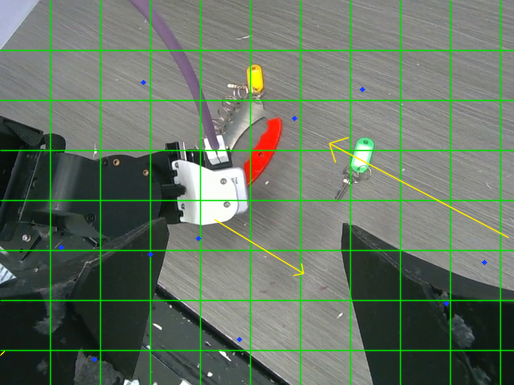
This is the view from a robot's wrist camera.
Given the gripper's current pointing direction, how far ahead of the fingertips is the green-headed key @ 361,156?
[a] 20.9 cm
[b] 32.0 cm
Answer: a
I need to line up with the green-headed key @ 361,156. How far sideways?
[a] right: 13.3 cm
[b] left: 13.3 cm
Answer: a
